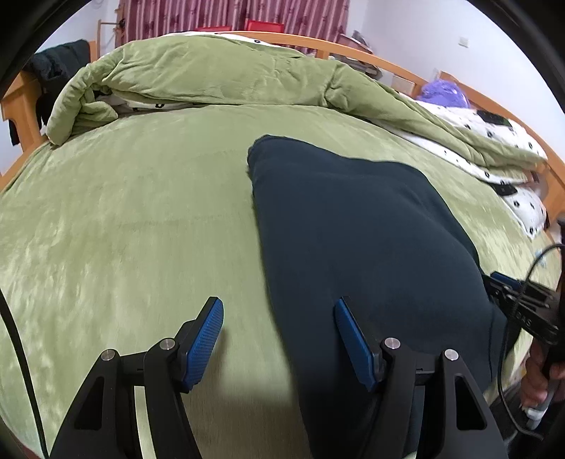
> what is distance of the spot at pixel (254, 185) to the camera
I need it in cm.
21.9
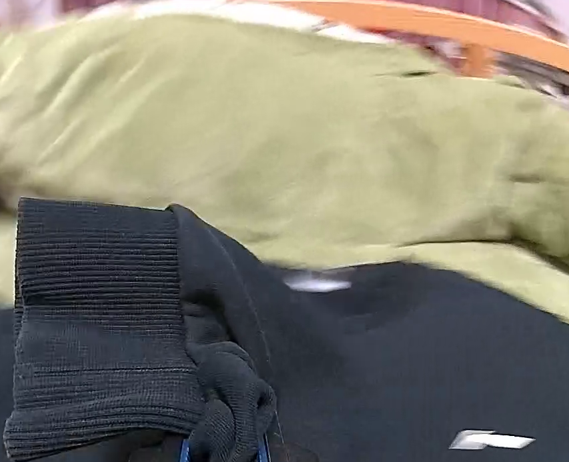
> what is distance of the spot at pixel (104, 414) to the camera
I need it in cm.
9.2
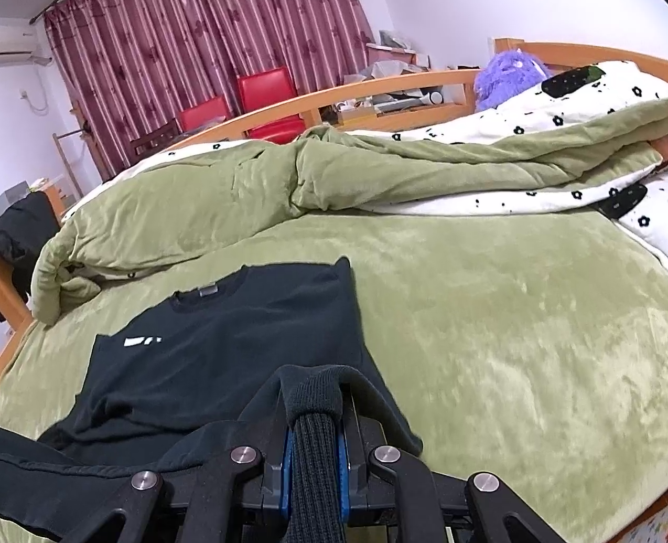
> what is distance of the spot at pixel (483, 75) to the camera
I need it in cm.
95.9
